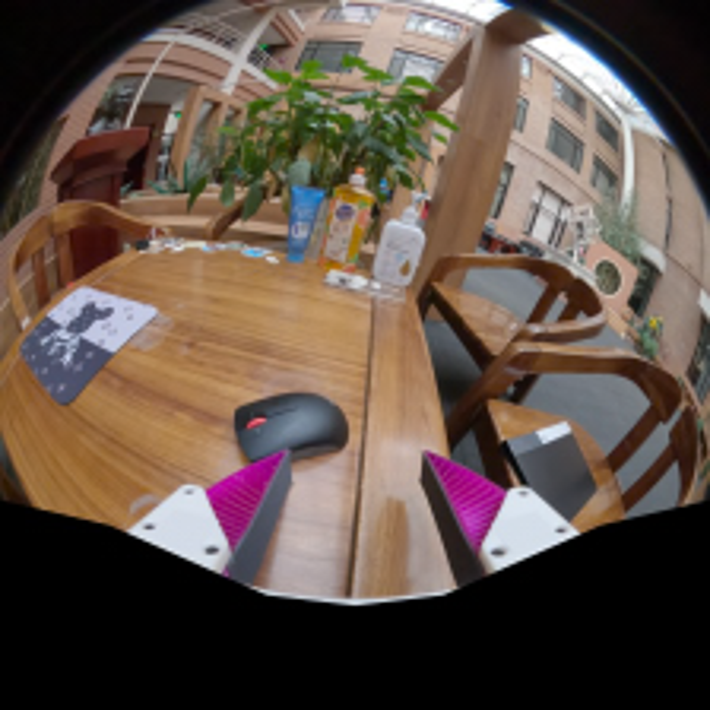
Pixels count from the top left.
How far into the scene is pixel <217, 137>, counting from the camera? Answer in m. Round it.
Roughly 3.79 meters
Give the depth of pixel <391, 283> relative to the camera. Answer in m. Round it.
Roughly 0.55 meters
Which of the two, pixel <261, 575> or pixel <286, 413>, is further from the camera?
Pixel <286, 413>
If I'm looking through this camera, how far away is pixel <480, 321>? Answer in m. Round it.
Roughly 0.98 meters
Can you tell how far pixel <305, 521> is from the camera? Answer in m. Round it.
Roughly 0.16 meters
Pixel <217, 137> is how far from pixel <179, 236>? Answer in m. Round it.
Roughly 4.71 meters
